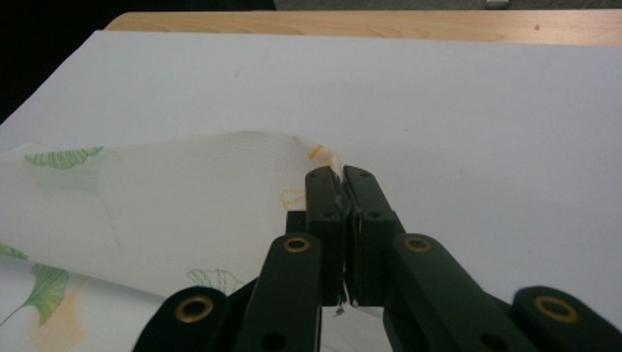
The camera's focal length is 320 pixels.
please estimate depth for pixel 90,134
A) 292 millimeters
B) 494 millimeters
A) 292 millimeters
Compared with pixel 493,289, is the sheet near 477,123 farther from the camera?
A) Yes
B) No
A) Yes
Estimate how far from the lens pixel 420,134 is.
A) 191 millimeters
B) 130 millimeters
A) 191 millimeters
